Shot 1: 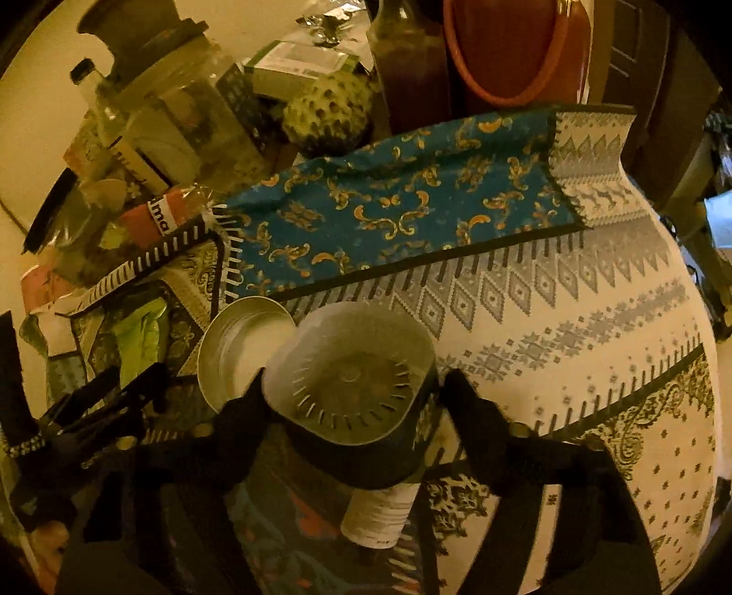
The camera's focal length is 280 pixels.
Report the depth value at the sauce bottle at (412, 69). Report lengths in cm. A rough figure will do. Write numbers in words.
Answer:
sixteen centimetres
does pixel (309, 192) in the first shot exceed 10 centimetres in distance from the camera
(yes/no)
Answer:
yes
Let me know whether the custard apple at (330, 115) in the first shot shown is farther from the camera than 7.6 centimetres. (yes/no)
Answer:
yes
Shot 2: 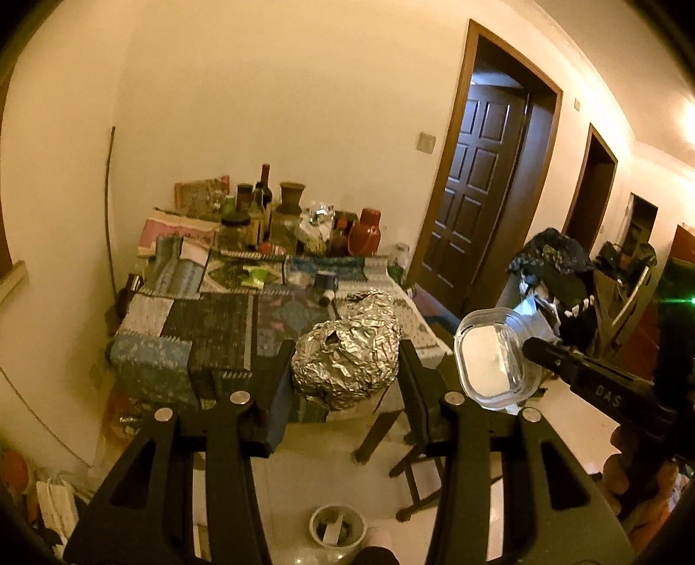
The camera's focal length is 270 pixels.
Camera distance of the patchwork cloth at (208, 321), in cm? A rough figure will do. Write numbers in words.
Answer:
fifty-three centimetres
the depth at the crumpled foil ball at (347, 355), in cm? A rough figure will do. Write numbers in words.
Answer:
ten centimetres
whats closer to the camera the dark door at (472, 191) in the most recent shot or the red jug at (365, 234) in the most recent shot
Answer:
the red jug
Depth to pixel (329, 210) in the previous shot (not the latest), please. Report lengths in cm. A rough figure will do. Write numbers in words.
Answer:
twenty centimetres
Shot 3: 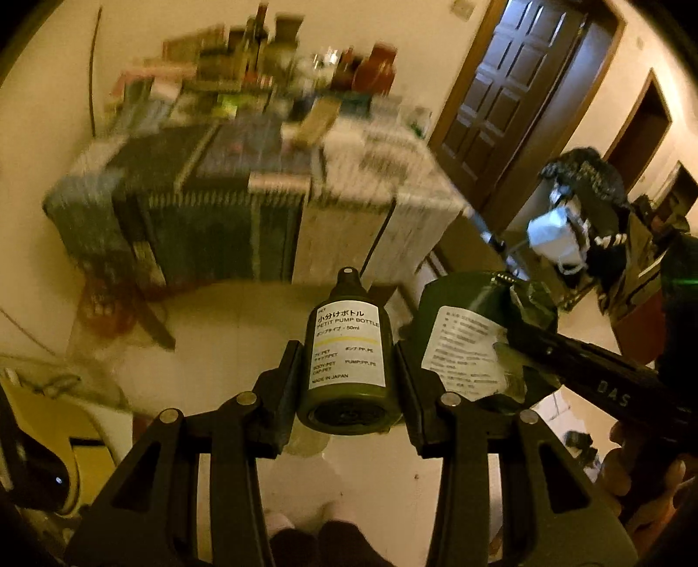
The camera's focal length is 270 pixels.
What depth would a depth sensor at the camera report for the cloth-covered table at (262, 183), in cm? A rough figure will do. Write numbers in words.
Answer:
thirty-three centimetres
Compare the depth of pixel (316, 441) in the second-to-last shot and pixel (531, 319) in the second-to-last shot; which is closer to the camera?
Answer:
pixel (316, 441) in the second-to-last shot
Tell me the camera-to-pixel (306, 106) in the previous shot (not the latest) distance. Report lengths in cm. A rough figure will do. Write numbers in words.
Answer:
eighty-seven centimetres
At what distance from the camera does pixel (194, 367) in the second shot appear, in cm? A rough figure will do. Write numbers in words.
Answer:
forty-two centimetres
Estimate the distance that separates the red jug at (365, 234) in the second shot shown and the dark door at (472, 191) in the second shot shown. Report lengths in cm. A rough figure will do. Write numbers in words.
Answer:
one hundred forty-five centimetres
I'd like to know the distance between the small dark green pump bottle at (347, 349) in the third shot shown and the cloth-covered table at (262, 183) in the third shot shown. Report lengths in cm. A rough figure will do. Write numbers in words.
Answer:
thirty centimetres
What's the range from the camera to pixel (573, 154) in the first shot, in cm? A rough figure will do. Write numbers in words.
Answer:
fifteen centimetres
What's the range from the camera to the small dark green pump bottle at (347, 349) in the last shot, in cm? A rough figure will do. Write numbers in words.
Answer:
nine centimetres
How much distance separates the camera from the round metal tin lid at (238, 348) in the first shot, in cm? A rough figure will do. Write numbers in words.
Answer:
seventeen centimetres
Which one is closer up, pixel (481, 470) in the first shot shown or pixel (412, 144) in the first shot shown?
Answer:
pixel (481, 470) in the first shot shown
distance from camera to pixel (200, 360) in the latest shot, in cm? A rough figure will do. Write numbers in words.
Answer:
eighty-one centimetres
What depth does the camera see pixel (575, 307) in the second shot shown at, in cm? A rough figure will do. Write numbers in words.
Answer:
one hundred seventeen centimetres
